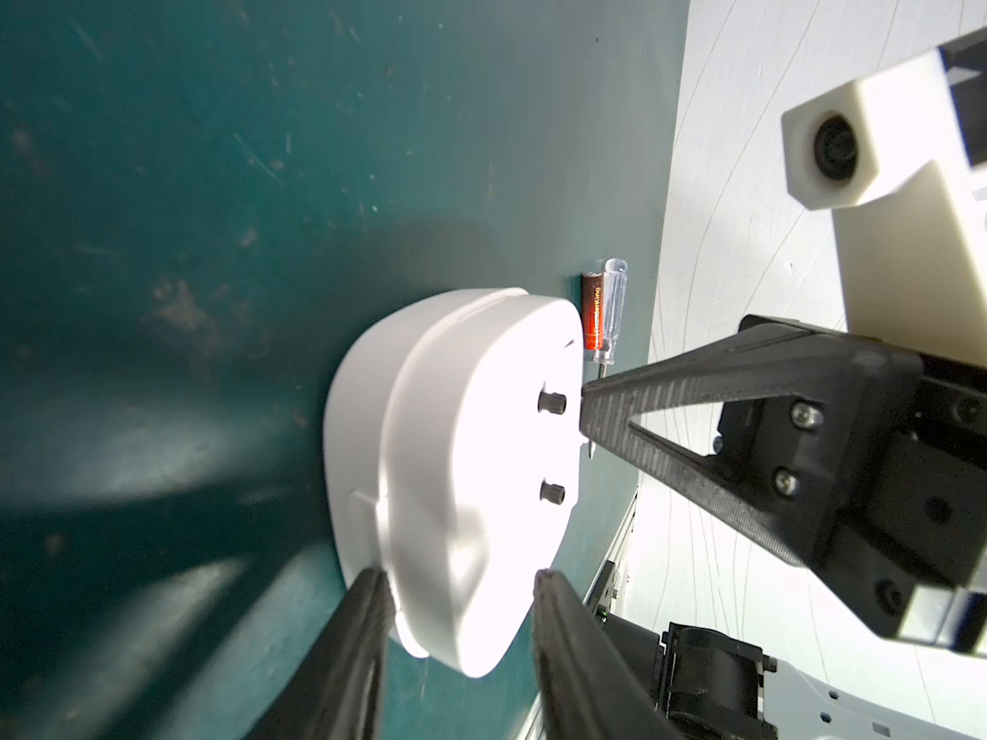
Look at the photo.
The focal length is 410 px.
| end effector approach distance the battery at (593, 314) | 190 mm |
| L/R of the battery at (593, 314) w.r.t. gripper | right |
| tool-frame up/down offset to the alarm at (453, 481) | up 31 mm |
